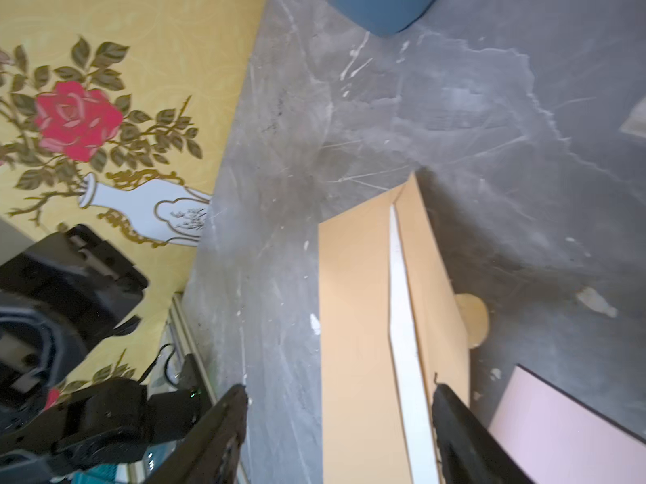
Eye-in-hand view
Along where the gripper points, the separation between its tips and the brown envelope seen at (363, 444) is 6 cm.
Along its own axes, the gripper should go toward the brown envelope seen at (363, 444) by 2 cm right and 13 cm down.
